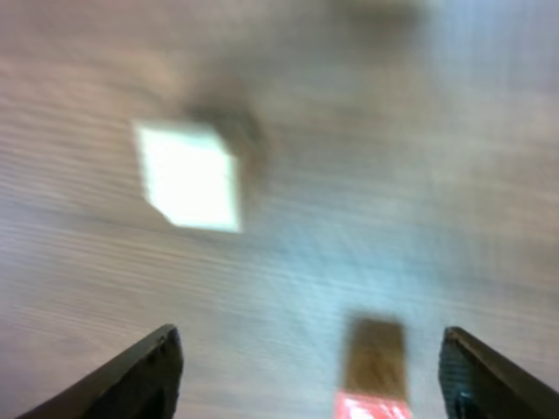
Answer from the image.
> How far into the scene is the cream block at column 186, row 178, counting from the camera?
A) 80.2 cm
B) 175.3 cm
C) 36.7 cm
D) 16.8 cm
D)
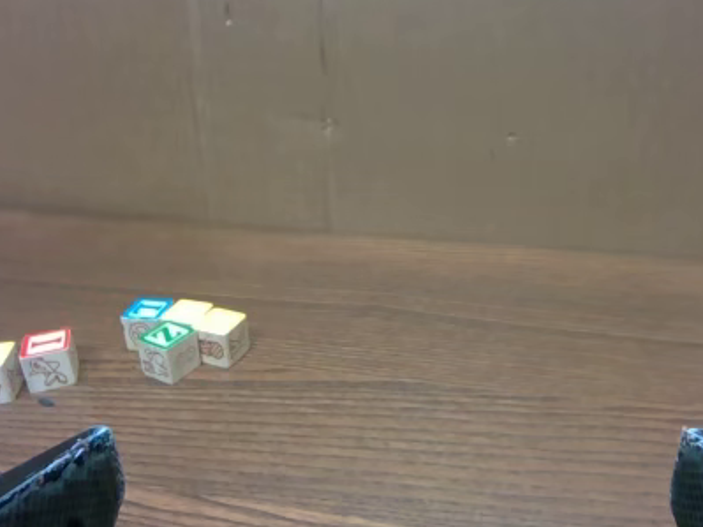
> How far into the scene is the cardboard wall at column 540, row 76, counting from the camera?
A) 53.2 cm
B) 32.5 cm
A)
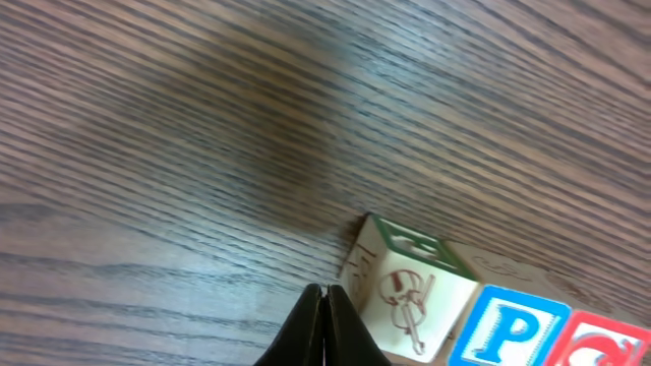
> How far into the scene is point column 152, row 285, counting from the camera?
A) 7.8 cm
B) 29.3 cm
C) 12.1 cm
D) 18.9 cm
C)
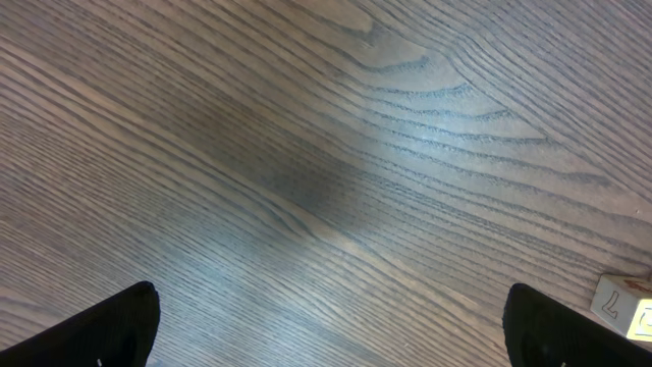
> How far into the scene is point column 416, row 299, counting from the camera?
A) 249.8 cm
B) 52.2 cm
C) 114.2 cm
D) 23.8 cm
D)
